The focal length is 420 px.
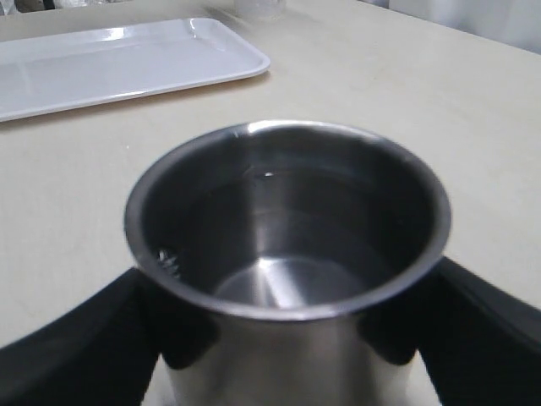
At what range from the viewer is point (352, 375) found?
0.274 feet

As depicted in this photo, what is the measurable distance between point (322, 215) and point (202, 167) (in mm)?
44

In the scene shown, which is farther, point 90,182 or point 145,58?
point 145,58

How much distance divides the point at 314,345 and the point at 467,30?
0.53m

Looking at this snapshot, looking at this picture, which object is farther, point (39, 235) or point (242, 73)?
point (242, 73)

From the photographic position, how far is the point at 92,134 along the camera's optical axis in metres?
0.29

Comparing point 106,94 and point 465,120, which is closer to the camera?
point 465,120

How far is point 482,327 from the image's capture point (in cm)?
8.2

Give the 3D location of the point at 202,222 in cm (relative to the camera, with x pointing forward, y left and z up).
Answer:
(13.2, 2.1, -1.2)

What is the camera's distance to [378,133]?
29.4 centimetres

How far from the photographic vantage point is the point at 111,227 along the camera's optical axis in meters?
0.21

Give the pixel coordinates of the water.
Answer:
[279,284]

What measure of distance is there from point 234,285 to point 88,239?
10.0cm

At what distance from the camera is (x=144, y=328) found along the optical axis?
0.10 metres

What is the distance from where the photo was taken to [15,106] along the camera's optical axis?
1.090ft

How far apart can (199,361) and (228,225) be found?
5.9 centimetres

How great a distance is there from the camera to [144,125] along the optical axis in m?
0.30

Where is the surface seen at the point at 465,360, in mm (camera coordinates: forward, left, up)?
(89, -41, -37)
